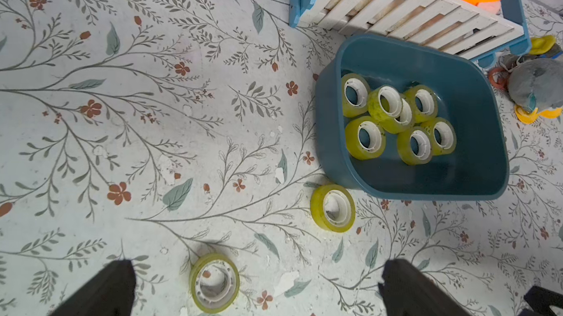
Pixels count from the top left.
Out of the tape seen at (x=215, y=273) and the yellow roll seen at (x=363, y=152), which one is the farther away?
The yellow roll is the farther one.

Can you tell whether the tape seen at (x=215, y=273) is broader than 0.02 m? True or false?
true

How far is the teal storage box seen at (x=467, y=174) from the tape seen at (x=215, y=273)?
0.35 m or so.

